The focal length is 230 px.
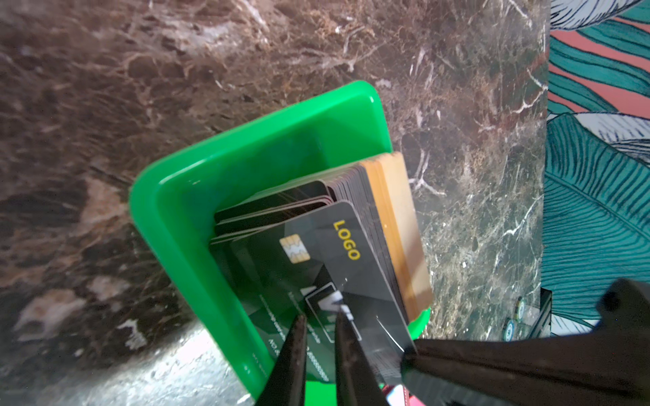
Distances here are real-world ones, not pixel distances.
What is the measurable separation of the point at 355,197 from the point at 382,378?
0.259ft

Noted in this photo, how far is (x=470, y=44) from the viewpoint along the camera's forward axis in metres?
0.23

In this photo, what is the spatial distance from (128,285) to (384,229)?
0.10 metres

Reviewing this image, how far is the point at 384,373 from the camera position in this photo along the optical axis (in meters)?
0.10

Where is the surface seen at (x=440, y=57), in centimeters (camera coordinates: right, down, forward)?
(10.8, -11.3, 19.9)

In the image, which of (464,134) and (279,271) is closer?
(279,271)

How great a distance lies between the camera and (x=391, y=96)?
166 mm

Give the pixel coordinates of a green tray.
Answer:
[197, 197]

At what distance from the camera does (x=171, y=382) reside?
0.10m

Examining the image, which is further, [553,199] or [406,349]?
[553,199]

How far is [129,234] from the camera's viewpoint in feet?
0.28

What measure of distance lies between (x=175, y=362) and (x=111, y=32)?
123 mm

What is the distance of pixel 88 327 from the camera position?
8.2 centimetres

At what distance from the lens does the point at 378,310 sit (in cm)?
9.0

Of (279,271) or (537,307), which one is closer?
(279,271)

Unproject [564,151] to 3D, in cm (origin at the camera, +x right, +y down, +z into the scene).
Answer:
(48.6, -8.2, 44.9)

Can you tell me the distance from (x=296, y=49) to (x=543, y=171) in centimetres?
50.6

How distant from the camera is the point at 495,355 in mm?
79
